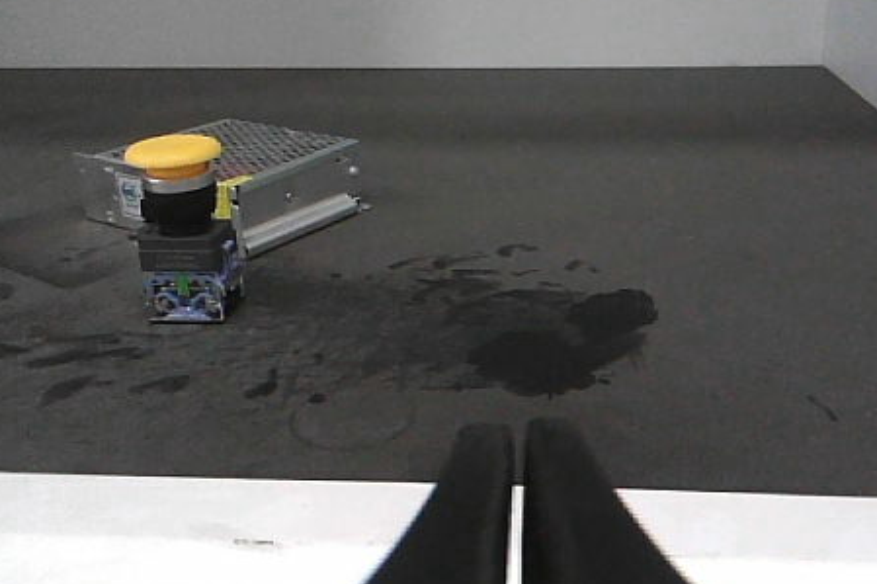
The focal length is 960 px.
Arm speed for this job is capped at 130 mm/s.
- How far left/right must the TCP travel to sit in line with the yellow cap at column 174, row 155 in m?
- 0.136m to the left
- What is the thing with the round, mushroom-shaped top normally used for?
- It is a push button, normally pressed by hand to switch or stop electrical equipment.
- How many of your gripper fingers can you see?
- I can see two gripper fingers.
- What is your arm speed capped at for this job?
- My arm speed is capped at 130 mm/s.
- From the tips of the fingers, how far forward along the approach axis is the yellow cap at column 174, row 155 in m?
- 0.284m
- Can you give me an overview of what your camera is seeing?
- I see a dark, stained work surface with a pale wall behind it and a white strip along the near edge. On the left, a yellow-topped push button stands in front of a silver metal box with a perforated top. The two black fingers of my gripper reach in from the bottom.
